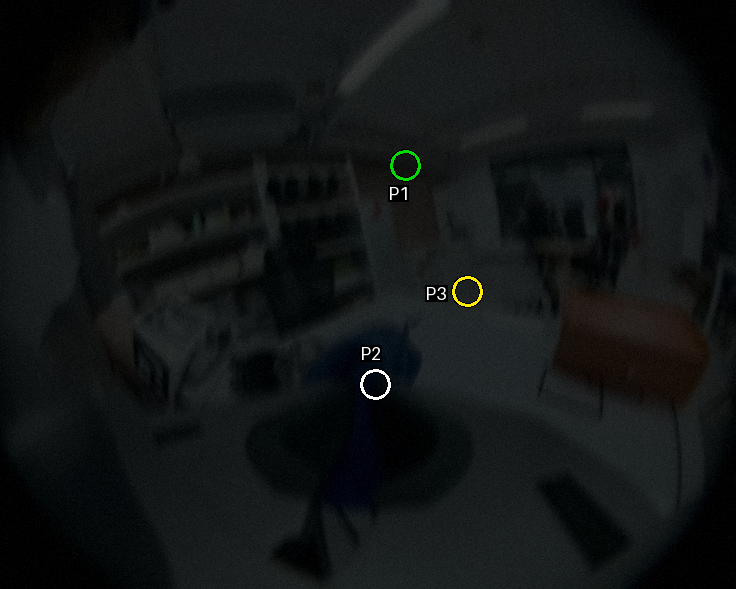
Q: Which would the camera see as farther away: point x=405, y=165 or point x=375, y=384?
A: Point x=405, y=165
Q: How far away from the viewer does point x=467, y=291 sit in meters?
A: 2.53 m
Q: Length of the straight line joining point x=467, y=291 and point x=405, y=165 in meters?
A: 2.93 m
